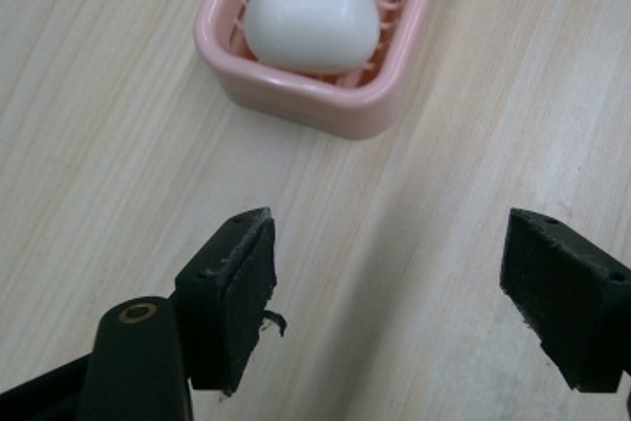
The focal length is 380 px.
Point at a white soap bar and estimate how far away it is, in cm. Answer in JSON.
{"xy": [307, 35], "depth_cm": 13.3}
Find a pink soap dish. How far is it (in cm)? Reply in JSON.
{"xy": [346, 104], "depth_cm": 14.1}
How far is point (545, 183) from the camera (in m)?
0.167
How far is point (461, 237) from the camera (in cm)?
16.4
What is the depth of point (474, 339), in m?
0.158
